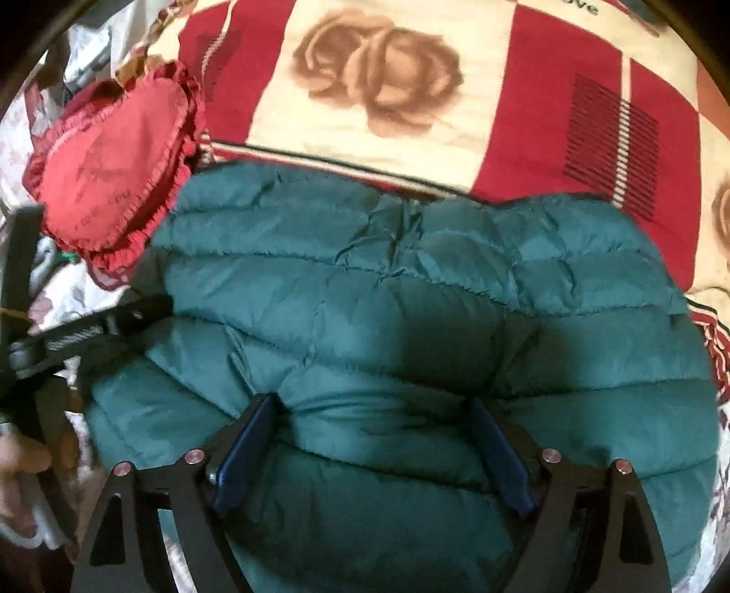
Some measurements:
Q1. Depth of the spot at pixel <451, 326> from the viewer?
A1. Approx. 12.3 centimeters

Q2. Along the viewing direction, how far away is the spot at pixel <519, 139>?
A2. Approx. 18.3 centimeters

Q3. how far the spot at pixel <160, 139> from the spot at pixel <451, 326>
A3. Approx. 47.2 centimeters

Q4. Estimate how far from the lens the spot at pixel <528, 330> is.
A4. Approx. 12.5 centimeters

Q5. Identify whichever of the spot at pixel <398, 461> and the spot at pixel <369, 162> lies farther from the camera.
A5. The spot at pixel <369, 162>

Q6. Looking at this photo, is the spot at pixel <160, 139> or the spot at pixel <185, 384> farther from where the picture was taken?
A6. The spot at pixel <160, 139>

